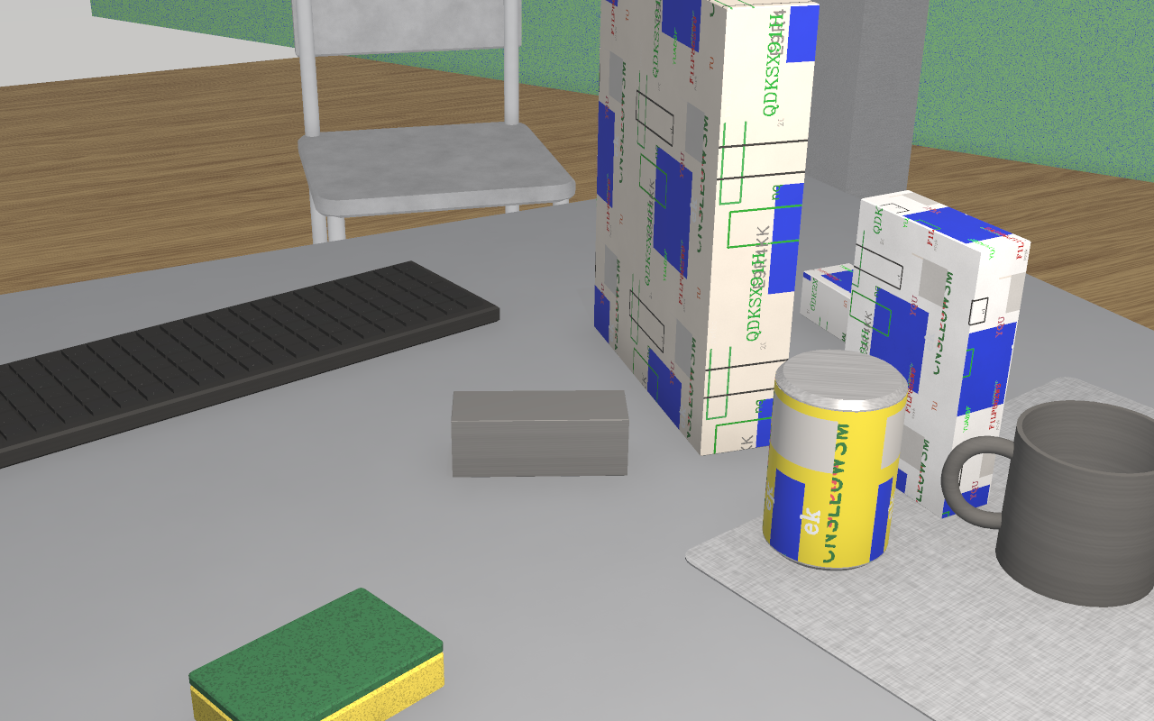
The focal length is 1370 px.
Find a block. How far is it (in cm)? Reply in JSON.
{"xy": [539, 433], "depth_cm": 87.1}
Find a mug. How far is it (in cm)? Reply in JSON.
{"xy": [1070, 506], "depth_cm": 74.1}
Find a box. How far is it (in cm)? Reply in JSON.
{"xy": [702, 203], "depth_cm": 85.5}
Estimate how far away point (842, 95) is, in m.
2.987
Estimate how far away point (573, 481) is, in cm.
87.9
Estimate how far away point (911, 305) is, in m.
0.827
